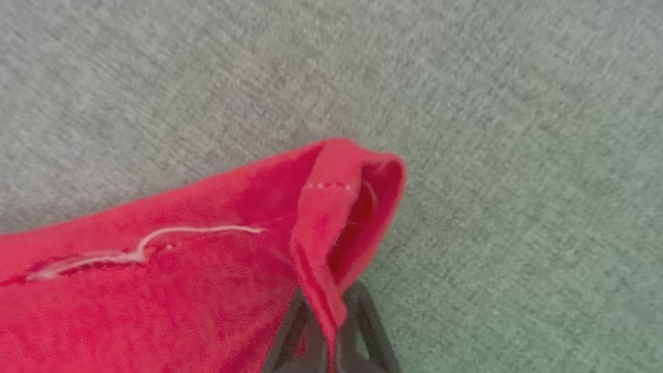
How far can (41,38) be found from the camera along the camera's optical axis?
103 mm

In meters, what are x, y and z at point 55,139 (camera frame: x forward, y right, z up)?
(0.101, -0.055, 0.009)

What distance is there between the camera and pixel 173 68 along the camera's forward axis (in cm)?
10.0

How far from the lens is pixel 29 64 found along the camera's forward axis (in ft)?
0.34

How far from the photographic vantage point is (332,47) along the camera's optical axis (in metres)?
0.10

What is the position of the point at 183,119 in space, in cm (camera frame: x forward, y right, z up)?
(9.9, -2.9, 1.3)

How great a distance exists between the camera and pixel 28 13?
10.3 cm

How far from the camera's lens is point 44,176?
0.329 ft

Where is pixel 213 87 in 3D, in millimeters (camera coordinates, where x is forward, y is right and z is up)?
(99, -23, 19)

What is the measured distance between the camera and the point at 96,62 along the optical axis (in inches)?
3.98

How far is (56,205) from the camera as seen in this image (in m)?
0.10

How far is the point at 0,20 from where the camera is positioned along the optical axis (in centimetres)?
10.4
